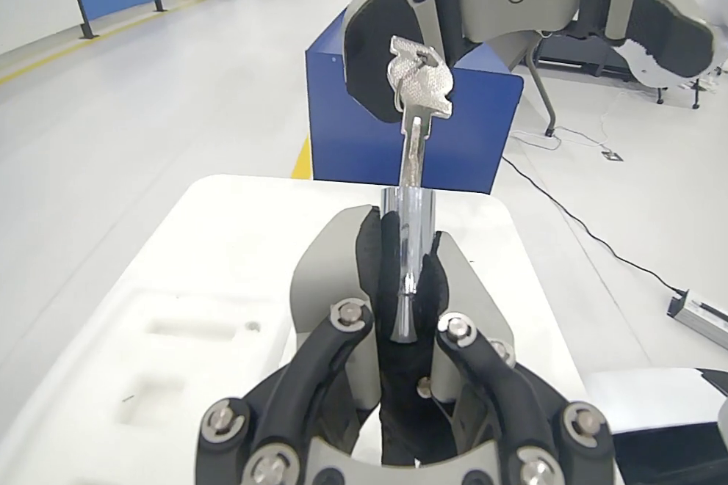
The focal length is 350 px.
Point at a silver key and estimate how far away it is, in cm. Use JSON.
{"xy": [417, 75], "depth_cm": 11.8}
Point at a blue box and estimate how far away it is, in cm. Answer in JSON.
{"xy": [352, 148], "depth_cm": 72.7}
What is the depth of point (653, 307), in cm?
137.9
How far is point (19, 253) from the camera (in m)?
1.19
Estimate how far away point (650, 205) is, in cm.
196.1
